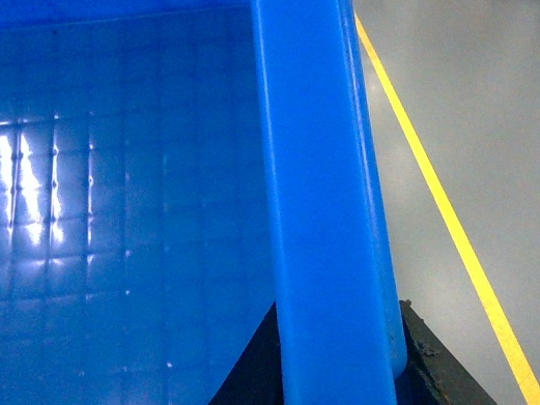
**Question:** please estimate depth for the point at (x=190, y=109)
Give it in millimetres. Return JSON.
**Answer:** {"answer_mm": 250}

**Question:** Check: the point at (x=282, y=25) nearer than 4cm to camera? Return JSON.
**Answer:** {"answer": false}

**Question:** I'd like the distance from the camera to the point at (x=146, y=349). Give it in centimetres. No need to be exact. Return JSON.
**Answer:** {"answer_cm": 22}

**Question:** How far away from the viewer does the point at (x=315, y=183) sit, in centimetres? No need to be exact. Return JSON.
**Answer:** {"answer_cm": 7}

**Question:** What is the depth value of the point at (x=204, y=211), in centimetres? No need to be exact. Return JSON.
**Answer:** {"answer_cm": 23}

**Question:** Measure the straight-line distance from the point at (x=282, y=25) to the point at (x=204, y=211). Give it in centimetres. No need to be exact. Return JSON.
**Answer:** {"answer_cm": 16}

